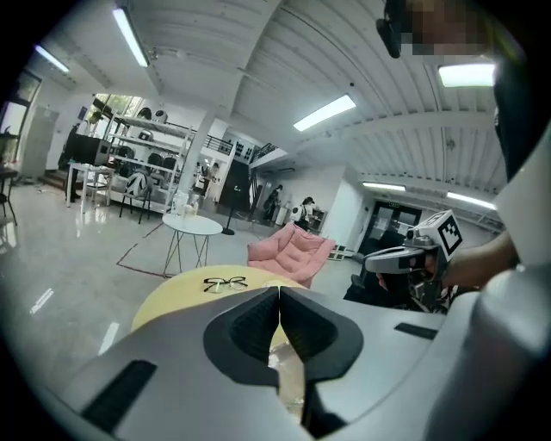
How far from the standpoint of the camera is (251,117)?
2.69 m

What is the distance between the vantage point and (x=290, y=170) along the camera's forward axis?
4889 mm

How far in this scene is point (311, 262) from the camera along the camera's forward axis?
123.1 centimetres

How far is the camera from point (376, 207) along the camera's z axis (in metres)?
4.16

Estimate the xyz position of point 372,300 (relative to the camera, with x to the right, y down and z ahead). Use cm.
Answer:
(87.6, 72.1, 92.1)

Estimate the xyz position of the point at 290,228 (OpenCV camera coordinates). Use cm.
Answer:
(17.3, 8.9, 157.4)

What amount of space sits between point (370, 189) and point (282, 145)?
10.439 feet

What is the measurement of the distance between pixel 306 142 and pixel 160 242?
3634mm

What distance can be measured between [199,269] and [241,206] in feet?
16.30

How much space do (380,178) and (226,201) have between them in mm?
5165

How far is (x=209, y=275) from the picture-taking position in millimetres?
400

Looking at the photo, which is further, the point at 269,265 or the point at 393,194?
the point at 393,194

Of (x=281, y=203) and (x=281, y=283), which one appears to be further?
(x=281, y=203)

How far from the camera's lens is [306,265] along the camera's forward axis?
118.6 centimetres

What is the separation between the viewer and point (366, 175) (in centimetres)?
329.6

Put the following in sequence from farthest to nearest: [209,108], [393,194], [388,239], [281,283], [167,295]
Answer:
1. [393,194]
2. [209,108]
3. [388,239]
4. [281,283]
5. [167,295]

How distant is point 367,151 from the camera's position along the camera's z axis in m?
2.33

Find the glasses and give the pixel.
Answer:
(226, 282)
